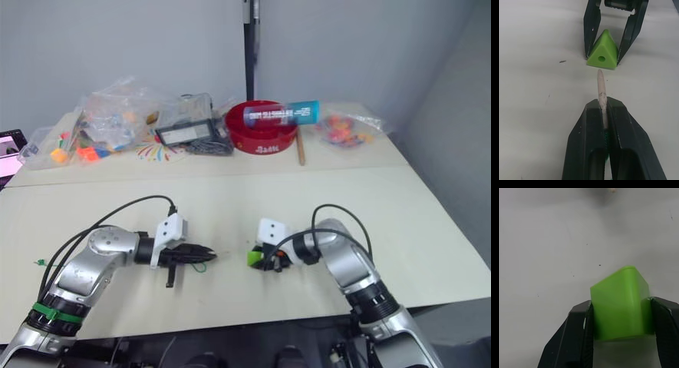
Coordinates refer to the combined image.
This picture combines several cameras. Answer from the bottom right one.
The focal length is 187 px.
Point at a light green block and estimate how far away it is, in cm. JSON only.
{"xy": [620, 305], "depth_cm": 8.1}
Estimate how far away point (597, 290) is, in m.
0.093
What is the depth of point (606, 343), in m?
0.095
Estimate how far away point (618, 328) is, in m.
0.079
